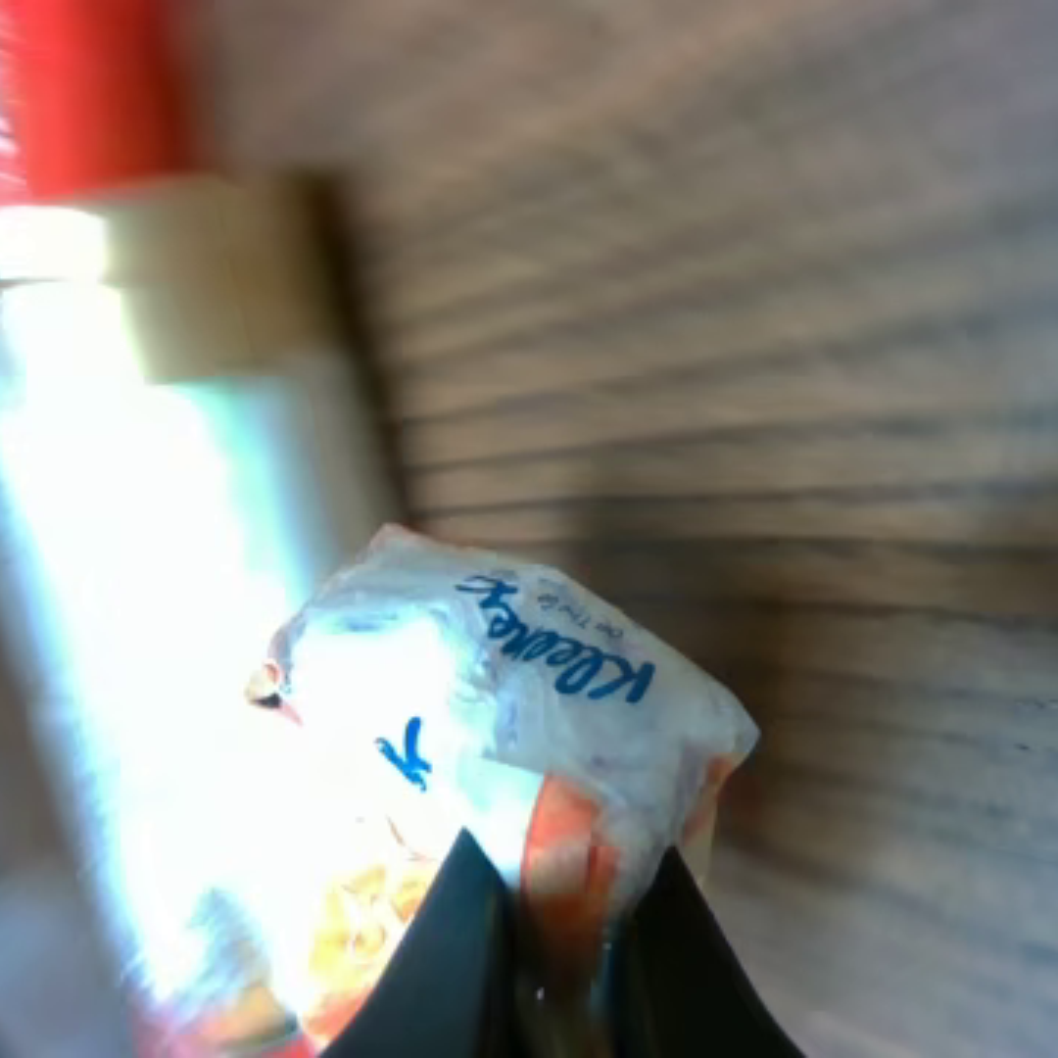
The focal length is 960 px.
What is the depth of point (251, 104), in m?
0.163
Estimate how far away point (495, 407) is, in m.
0.145
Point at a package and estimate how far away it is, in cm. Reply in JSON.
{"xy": [495, 709], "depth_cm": 8.9}
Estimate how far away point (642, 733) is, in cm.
8.8
